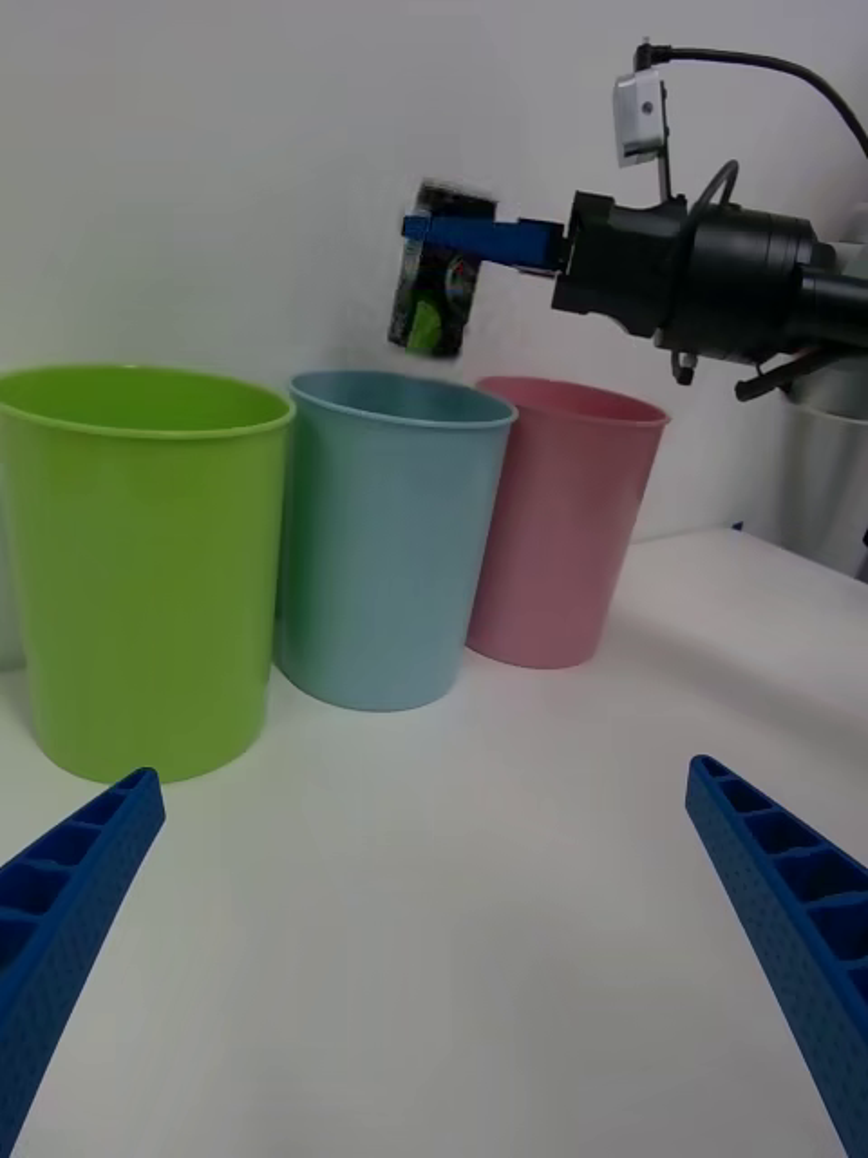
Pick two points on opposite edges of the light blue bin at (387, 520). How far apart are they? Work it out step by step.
Physical size ≈ 25.9 cm
Edge pixels: (363, 707), (407, 377)
Size in the image = √((407 − 363)² + (707 − 377)²) = 333 px
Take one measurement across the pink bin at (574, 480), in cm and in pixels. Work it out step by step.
Physical size ≈ 24.7 cm
Edge pixels: (561, 666), (574, 384)
Size in the image = √((574 − 561)² + (666 − 384)²) = 282 px
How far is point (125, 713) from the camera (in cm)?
39.5
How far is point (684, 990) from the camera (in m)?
0.33
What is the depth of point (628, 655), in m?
0.64
